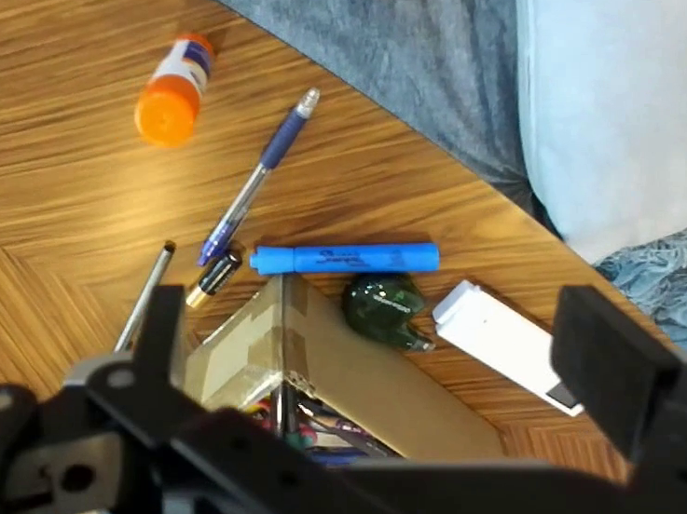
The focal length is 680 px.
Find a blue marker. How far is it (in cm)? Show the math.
Position in the image: (344, 259)
Edge pixels: (250, 261), (439, 257)
Span in pixels = sqrt((439 - 250)^2 + (261 - 257)^2) = 189 px
Real span: about 12.0 cm
Depth = focal length * real span / span in pixels = 680 * 12.0 / 189 = 43.2 cm
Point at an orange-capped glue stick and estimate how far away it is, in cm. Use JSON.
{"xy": [174, 93], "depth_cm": 30.8}
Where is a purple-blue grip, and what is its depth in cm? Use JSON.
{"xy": [258, 179], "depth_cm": 42.2}
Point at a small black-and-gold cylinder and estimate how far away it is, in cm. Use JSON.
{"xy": [214, 277], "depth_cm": 45.8}
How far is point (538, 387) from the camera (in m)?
0.48
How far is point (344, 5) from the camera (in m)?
0.80
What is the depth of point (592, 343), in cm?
14.3
